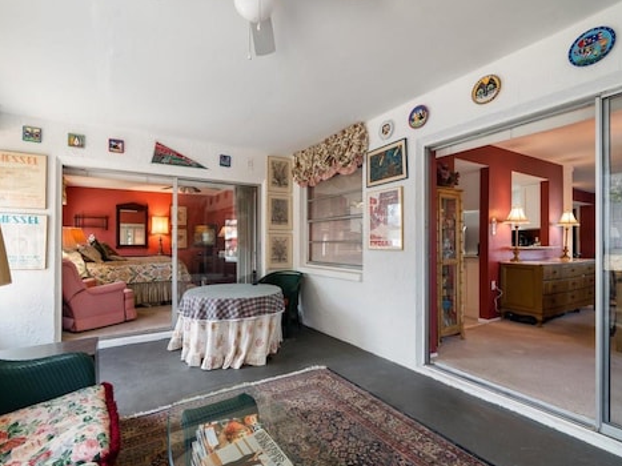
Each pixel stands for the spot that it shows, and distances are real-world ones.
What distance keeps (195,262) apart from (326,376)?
269cm

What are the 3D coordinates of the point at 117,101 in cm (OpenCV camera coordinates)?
(-186, -124, 293)

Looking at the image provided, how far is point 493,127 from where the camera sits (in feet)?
8.33

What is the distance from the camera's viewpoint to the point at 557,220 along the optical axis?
5.59 metres

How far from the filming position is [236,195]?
4586mm

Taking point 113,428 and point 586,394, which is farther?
point 586,394

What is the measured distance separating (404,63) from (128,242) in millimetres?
6852

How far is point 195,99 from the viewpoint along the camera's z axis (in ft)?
9.56

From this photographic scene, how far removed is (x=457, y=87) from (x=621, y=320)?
2023 mm

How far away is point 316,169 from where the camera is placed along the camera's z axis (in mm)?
4226

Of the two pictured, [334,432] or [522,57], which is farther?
[522,57]

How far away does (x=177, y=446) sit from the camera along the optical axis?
138cm

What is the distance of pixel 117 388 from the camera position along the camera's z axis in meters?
2.44

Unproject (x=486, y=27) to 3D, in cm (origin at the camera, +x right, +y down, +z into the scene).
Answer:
(109, -128, 208)

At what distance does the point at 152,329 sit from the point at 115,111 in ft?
8.49

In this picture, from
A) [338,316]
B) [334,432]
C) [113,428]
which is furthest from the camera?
[338,316]

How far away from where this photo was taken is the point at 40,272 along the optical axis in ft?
10.3

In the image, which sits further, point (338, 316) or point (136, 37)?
point (338, 316)

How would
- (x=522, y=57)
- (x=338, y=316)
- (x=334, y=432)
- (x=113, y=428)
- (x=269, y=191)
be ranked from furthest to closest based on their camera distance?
(x=269, y=191) > (x=338, y=316) > (x=522, y=57) > (x=334, y=432) > (x=113, y=428)

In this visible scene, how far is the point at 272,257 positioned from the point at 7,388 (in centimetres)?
333

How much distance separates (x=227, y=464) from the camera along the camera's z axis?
122 cm

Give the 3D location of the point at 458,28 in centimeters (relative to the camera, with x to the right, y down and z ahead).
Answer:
(92, -128, 208)

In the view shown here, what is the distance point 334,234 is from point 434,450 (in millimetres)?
2898
